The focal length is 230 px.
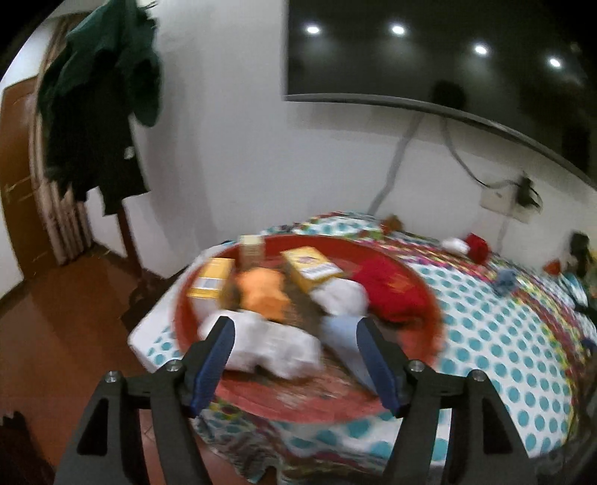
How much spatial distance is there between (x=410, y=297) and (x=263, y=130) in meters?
0.589

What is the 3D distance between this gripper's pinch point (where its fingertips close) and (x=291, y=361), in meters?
0.075

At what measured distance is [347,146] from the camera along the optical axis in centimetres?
52.2

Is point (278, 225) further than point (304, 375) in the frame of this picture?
Yes

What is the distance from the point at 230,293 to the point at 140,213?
113.4 cm

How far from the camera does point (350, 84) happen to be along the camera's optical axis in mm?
363

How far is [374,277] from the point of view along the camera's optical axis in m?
0.294

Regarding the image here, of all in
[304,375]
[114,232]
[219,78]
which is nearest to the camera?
[304,375]

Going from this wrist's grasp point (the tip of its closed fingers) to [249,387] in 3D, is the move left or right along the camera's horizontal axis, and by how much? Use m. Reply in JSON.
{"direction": "left", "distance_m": 0.042}

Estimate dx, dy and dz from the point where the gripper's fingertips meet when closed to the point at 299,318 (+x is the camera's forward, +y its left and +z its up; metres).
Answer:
(0.150, -0.007, -0.041)

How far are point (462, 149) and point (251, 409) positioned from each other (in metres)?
0.623

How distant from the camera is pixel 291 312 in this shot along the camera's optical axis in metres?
0.291

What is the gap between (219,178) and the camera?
28.78 inches

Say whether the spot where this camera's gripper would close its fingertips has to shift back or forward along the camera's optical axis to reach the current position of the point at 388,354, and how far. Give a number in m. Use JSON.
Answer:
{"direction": "back", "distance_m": 0.049}

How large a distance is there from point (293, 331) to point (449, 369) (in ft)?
0.621

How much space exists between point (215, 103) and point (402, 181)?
0.624 metres

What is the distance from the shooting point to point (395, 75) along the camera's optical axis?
12.40 inches

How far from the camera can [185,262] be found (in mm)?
1037

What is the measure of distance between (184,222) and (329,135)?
70.5 cm

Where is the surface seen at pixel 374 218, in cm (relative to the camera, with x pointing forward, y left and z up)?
(55.8, -20.3, 10.1)

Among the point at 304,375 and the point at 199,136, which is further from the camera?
the point at 199,136

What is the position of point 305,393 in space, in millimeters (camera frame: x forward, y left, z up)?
(188, -10, -127)

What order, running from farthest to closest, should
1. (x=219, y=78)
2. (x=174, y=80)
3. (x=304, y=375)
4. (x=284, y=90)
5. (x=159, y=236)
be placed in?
(x=159, y=236)
(x=174, y=80)
(x=219, y=78)
(x=284, y=90)
(x=304, y=375)

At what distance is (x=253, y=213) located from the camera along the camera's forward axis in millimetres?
738

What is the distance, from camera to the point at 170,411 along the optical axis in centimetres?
5.1

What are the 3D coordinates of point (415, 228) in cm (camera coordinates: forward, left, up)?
(53.9, -31.5, 7.7)

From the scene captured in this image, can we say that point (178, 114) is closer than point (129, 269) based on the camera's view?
Yes
